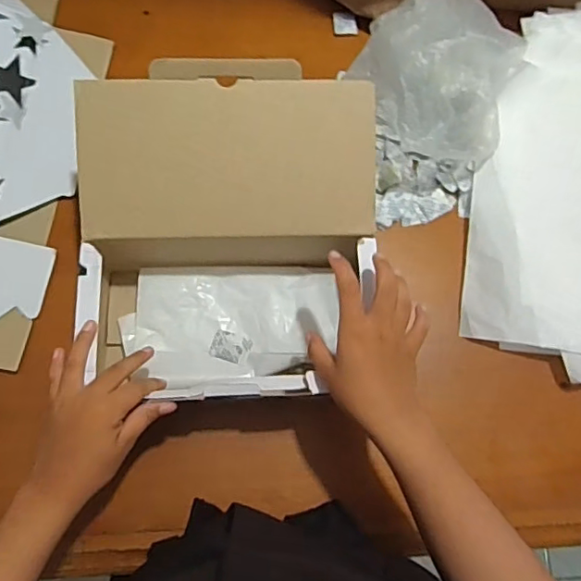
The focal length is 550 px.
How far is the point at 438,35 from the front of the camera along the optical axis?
21.95 inches

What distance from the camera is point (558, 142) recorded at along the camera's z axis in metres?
0.64

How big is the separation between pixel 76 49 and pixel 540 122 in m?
0.57

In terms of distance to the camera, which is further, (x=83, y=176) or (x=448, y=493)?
(x=83, y=176)

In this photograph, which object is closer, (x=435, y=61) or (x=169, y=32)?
(x=435, y=61)

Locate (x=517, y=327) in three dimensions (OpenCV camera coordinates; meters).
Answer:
(0.241, 0.040, 0.580)

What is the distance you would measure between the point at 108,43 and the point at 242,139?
299 millimetres

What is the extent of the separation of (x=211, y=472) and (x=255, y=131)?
0.34 metres

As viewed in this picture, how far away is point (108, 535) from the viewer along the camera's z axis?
0.53 m

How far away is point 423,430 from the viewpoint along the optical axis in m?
0.42

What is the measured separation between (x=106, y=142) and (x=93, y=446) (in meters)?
0.27

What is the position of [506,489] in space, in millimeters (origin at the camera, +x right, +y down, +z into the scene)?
(225, 208, 569)

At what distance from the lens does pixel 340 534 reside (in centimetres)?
47.5

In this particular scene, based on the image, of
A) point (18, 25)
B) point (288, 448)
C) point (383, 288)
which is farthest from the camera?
point (18, 25)

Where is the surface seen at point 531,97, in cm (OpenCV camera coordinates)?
(29.5, -23.6, 66.8)

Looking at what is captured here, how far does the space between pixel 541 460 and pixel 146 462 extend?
41.3cm

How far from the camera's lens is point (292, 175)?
51.7 cm

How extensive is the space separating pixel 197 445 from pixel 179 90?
1.149 ft

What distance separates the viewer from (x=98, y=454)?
0.44 meters

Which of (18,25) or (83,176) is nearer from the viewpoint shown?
(83,176)

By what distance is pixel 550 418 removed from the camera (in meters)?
0.59

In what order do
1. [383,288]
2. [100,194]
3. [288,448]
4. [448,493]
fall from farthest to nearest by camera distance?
[288,448], [100,194], [383,288], [448,493]

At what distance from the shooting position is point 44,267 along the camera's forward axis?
59.9 cm
